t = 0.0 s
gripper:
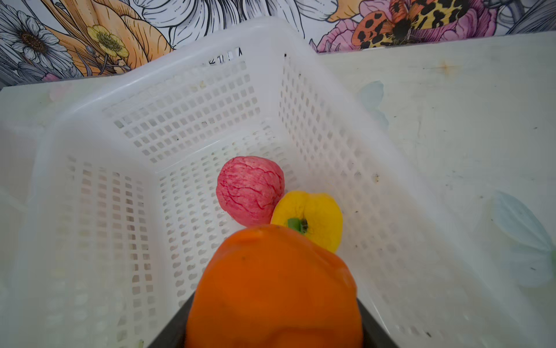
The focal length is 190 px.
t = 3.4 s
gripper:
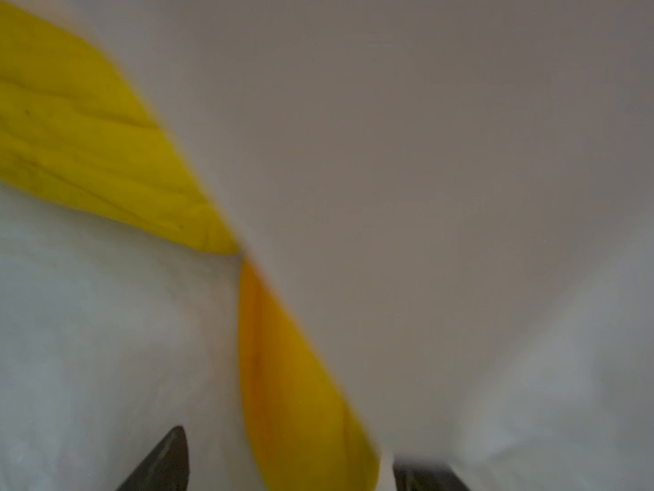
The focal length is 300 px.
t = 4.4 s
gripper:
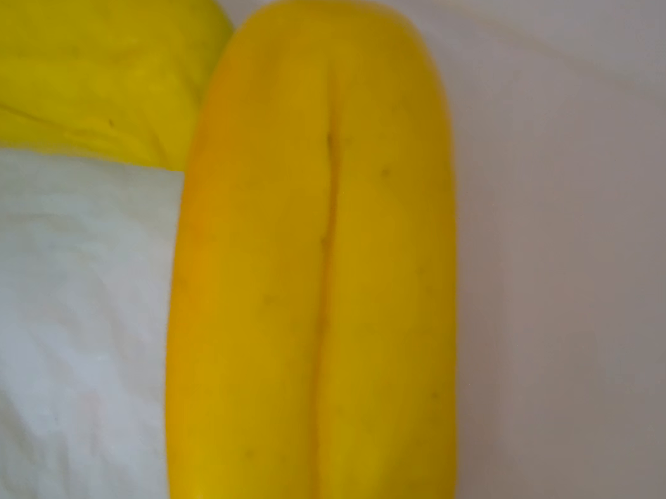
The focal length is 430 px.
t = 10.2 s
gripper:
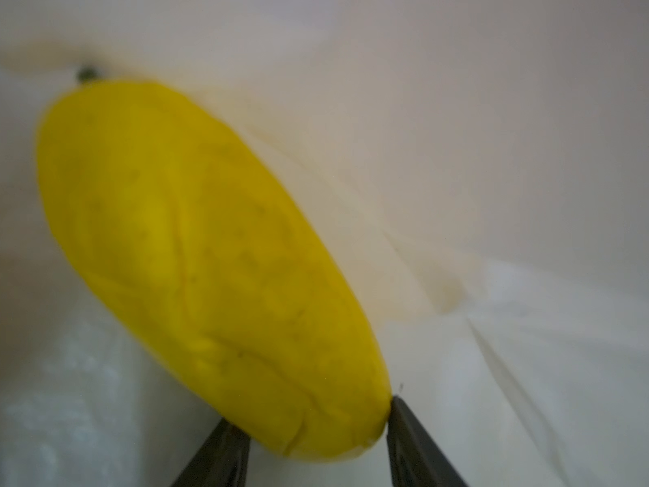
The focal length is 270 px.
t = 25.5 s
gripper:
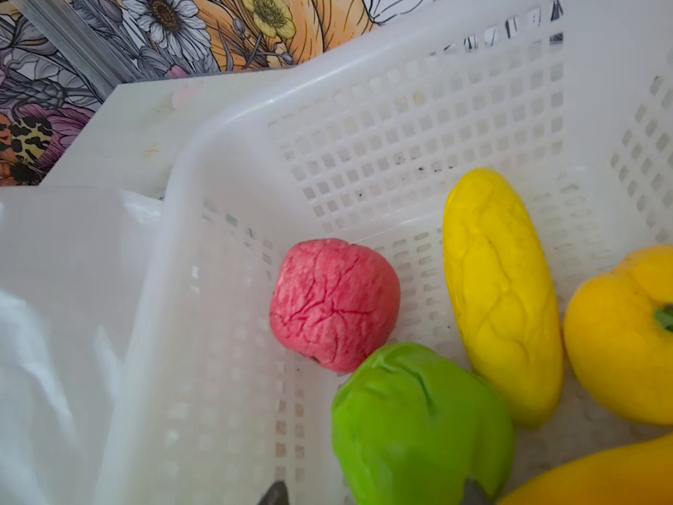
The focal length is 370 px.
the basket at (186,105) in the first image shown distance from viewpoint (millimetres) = 248
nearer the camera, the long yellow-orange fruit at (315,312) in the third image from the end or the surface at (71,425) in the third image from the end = long yellow-orange fruit at (315,312) in the third image from the end
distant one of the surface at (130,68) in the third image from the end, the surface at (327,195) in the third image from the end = surface at (130,68) in the third image from the end
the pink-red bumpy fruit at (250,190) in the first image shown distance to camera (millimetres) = 178
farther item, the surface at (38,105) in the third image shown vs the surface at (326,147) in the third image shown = surface at (38,105) in the third image shown
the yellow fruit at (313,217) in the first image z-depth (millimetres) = 154
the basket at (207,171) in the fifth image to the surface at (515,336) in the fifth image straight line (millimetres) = 181
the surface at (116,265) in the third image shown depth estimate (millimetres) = 107
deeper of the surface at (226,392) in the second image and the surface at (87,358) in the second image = surface at (226,392) in the second image
